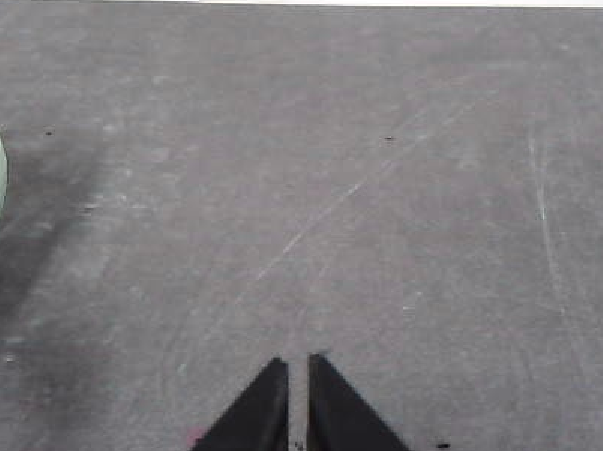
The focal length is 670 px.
distance point column 519, row 224 to point column 18, row 324 (mm) = 256
range to point column 24, row 110 (mm) = 467
point column 519, row 224 depth from viewpoint (mm) = 367
closer: point column 542, row 423 or point column 462, row 312 = point column 542, row 423
point column 18, row 324/point column 104, row 432 farther from lens = point column 18, row 324
Distance (point column 542, row 423, point column 473, row 131) (mm) = 243
camera-to-point column 473, row 131 distance (mm) = 456
